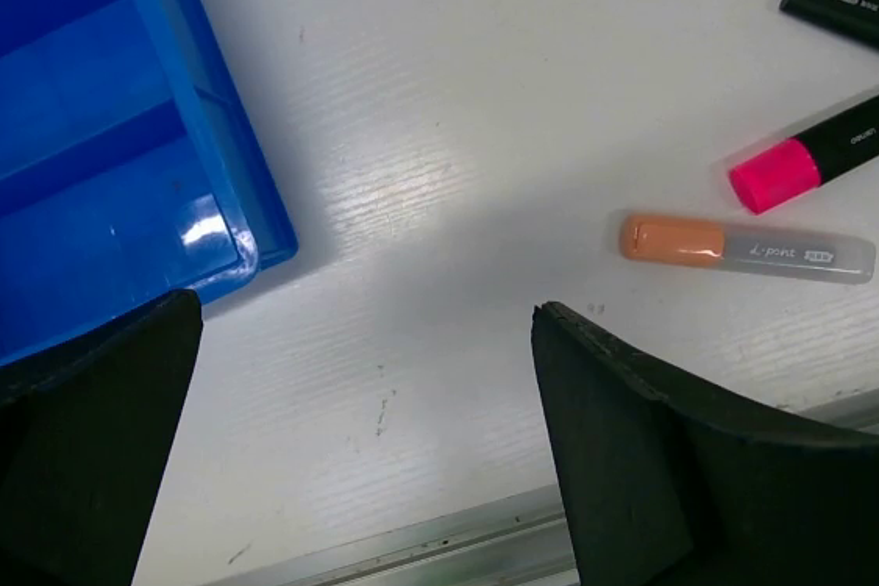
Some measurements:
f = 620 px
> Find the true width of the orange highlighter. Measure in centimetres. Digits only.
2
> The length of the orange highlighter is what? Measure in centimetres. Digits only.
12
> From the camera, how far is the orange highlighter? Measure in centimetres. Digits only.
30
